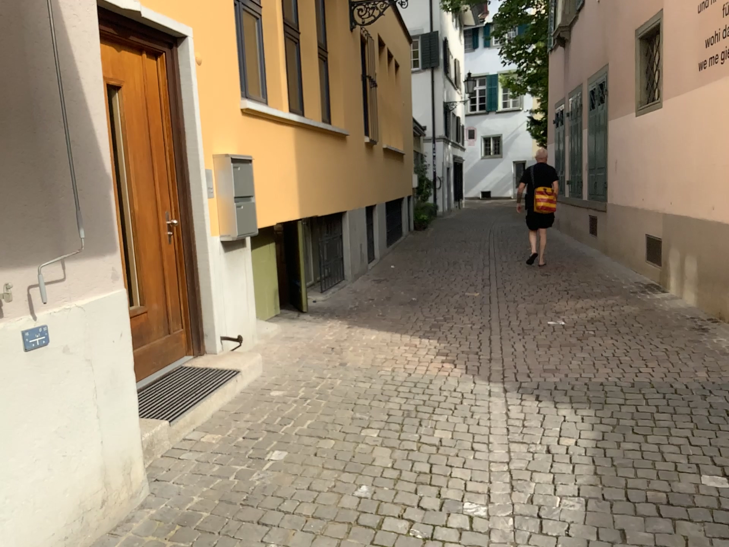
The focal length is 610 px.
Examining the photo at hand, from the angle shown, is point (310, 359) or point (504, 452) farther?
point (310, 359)

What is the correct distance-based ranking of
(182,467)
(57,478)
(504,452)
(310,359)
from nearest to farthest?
1. (57,478)
2. (182,467)
3. (504,452)
4. (310,359)

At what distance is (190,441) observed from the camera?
339cm

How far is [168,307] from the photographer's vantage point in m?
4.30

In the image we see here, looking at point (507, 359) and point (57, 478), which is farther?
point (507, 359)

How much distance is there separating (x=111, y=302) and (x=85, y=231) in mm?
314

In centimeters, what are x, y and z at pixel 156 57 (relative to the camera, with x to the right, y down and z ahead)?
(-137, -147, 414)

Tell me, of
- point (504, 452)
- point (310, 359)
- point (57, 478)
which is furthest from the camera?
point (310, 359)

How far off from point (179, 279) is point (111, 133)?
1148mm

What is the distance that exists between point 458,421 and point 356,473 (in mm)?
906

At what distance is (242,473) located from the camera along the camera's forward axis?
3068mm

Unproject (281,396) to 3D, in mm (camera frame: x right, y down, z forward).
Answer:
(-517, 826, 4117)

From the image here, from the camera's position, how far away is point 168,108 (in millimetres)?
4293

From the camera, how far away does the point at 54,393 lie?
2.31m

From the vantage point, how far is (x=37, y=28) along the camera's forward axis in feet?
7.36

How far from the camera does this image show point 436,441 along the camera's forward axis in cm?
347

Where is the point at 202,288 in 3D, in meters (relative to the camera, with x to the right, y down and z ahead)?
(-1.18, 0.11, 4.58)

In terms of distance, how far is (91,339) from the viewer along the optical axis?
2.48m

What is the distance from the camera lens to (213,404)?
12.6ft

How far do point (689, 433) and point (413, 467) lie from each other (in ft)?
5.17

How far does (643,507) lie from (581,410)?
1163mm

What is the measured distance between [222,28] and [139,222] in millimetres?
1884

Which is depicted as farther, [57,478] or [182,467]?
[182,467]
